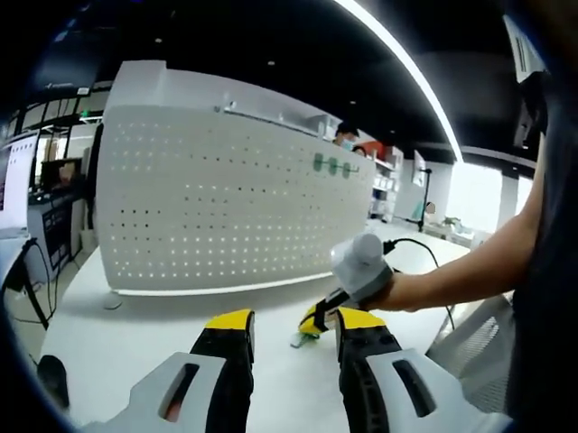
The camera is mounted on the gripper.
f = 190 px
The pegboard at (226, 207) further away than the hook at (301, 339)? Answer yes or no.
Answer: Yes
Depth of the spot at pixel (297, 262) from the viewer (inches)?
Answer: Approx. 19.2 inches
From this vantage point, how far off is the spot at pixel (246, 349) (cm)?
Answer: Approx. 6.9 centimeters
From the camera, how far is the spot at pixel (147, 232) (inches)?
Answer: Approx. 11.1 inches
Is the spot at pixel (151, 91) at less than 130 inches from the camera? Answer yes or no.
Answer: Yes
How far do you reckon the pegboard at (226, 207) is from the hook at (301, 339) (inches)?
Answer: Approx. 11.1 inches
